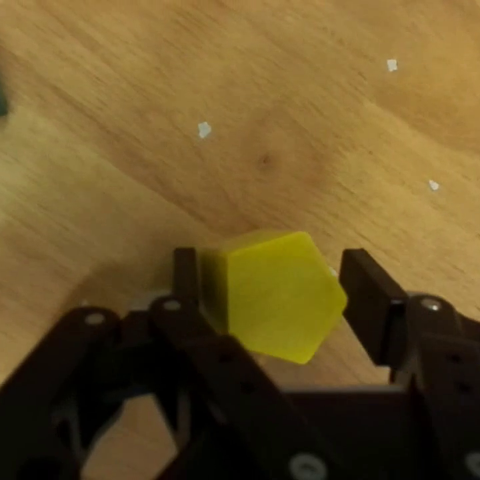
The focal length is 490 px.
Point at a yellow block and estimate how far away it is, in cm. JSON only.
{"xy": [274, 297], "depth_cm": 15.3}
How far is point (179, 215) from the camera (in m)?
0.18
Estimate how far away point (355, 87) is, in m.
0.20
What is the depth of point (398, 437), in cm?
8.5
